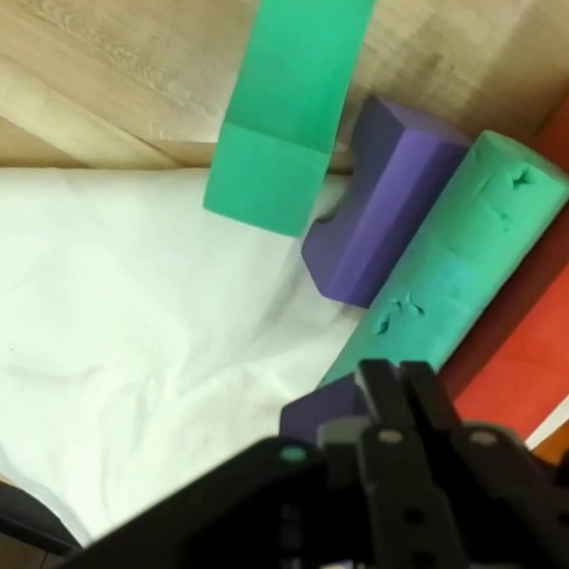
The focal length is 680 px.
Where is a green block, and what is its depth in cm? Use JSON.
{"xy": [274, 151], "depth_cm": 22.2}
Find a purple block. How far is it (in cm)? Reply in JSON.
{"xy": [410, 149], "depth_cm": 24.5}
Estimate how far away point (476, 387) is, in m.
0.251
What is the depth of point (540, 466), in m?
0.122
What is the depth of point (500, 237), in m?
0.229
